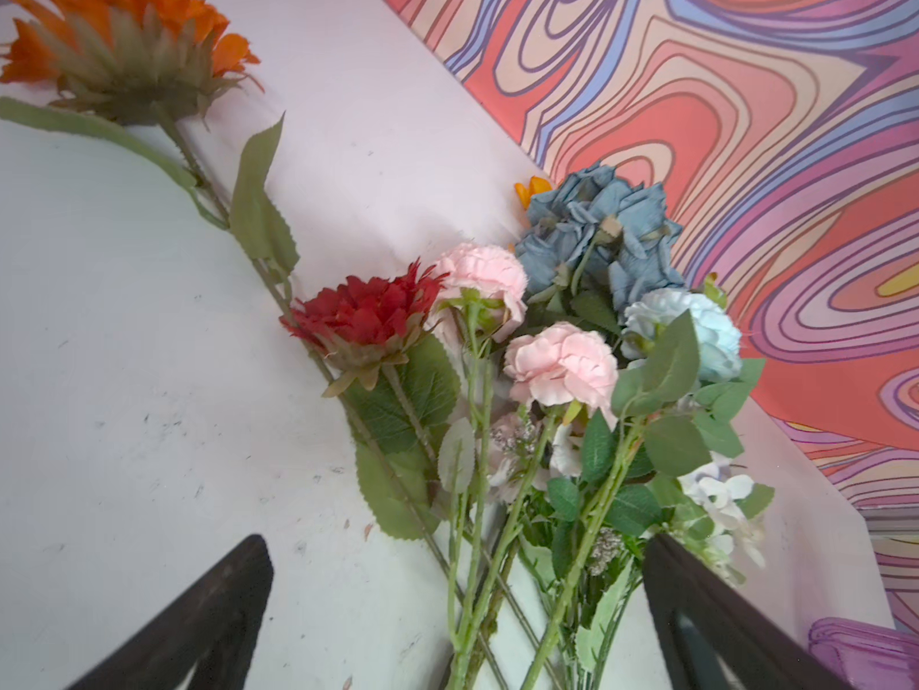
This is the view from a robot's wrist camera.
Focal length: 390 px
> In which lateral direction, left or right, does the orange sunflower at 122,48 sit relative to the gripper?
left
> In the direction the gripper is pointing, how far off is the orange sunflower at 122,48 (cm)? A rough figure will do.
15 centimeters
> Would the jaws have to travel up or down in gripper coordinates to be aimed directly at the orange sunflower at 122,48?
up
